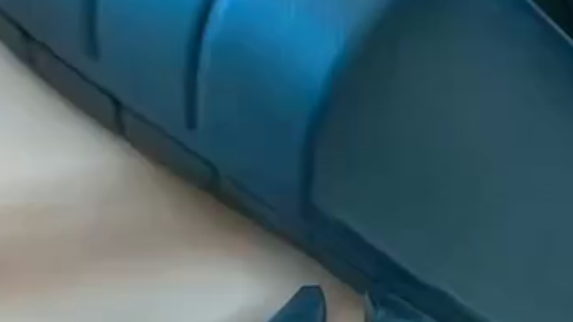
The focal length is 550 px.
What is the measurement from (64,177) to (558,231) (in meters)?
0.12

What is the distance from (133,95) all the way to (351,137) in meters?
0.05

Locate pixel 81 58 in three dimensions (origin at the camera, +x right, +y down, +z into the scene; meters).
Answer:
(-0.038, -0.019, 0.105)

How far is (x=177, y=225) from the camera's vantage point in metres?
0.12

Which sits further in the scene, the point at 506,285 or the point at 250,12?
the point at 506,285

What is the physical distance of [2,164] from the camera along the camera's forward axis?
0.12 m

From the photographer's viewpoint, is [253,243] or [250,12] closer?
[250,12]

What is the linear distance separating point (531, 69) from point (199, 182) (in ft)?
0.30

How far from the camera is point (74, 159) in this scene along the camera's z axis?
0.406 feet

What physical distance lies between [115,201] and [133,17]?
4.6 cm

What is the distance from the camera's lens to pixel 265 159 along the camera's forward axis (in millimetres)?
98

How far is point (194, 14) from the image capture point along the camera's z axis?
90mm

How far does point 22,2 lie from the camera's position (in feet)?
0.34

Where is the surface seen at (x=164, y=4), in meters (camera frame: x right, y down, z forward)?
(-0.020, -0.025, 0.091)

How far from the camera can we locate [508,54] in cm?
14.5

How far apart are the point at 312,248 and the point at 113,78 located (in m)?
0.05

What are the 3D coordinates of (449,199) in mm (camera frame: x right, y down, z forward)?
(37, 9, 123)

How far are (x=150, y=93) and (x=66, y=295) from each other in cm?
4.7

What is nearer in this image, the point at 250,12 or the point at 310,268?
the point at 250,12

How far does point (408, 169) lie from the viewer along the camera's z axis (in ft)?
0.40

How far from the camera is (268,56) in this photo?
3.52 inches
